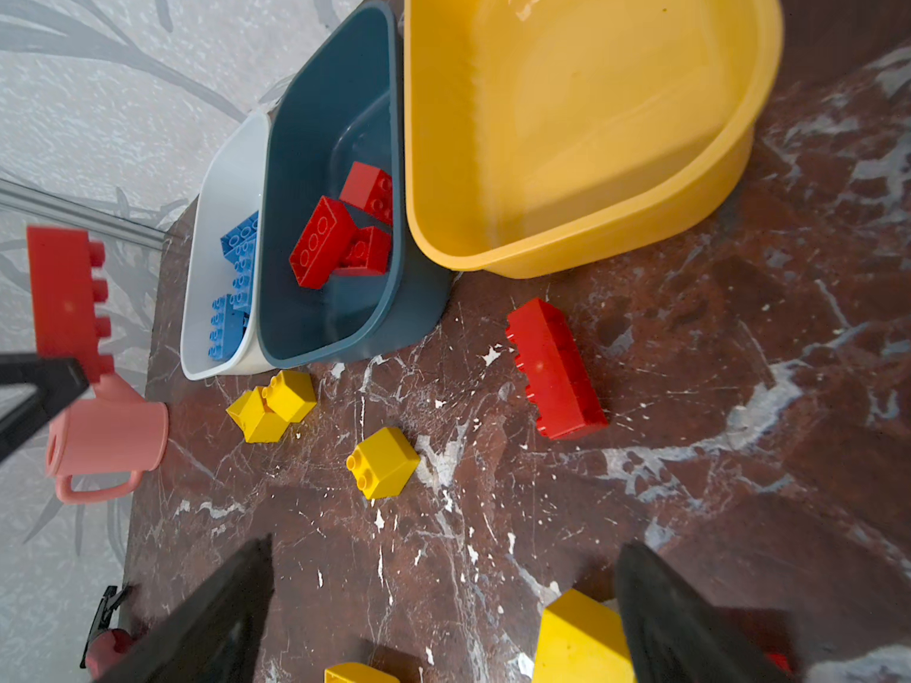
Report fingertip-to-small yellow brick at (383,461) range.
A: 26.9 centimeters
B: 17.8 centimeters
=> B
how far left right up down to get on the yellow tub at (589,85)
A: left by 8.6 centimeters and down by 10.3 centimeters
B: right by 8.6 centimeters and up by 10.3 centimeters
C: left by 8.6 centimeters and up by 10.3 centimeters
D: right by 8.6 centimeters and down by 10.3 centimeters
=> B
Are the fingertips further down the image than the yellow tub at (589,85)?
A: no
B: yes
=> B
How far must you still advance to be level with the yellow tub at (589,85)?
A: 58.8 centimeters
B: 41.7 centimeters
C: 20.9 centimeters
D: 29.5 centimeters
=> C
